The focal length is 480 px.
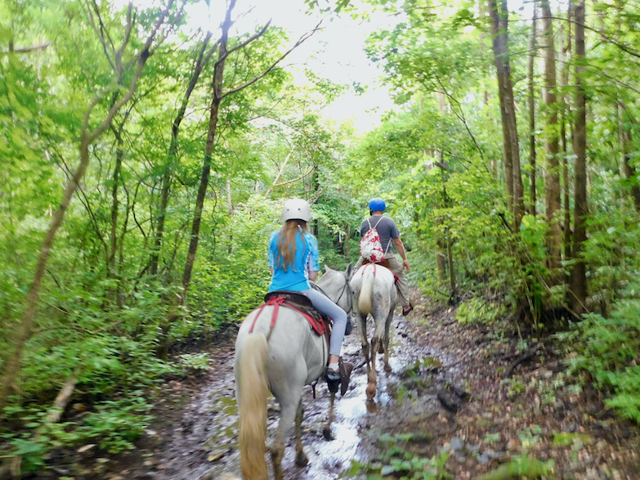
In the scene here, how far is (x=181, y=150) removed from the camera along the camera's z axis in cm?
811

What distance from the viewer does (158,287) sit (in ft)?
24.3

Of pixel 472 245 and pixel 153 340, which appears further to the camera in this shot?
pixel 472 245

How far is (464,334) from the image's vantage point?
30.4 ft

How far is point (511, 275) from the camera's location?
24.9ft

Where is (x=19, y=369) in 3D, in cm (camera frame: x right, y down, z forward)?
(-256, 110, 404)

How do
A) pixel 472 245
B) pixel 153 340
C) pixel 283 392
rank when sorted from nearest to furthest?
pixel 283 392, pixel 153 340, pixel 472 245

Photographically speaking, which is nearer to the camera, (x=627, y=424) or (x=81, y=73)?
(x=627, y=424)

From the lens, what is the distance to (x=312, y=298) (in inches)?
196

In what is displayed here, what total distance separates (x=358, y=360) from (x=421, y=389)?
229cm

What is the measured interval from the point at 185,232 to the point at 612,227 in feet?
21.7

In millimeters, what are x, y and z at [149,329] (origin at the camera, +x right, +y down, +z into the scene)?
(-2545, 1331, 7132)

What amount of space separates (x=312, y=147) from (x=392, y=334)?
8.15m

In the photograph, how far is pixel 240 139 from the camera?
12.0 metres

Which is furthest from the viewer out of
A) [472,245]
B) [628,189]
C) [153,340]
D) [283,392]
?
[472,245]

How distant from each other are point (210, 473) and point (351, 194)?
69.2 feet

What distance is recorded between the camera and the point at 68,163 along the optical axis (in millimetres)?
7108

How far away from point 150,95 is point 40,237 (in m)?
3.73

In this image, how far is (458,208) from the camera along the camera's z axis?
802 centimetres

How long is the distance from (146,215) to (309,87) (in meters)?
6.70

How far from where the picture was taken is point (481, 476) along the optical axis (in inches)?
155

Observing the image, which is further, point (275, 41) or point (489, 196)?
point (275, 41)

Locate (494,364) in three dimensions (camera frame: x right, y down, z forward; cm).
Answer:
(254, 181, 707)
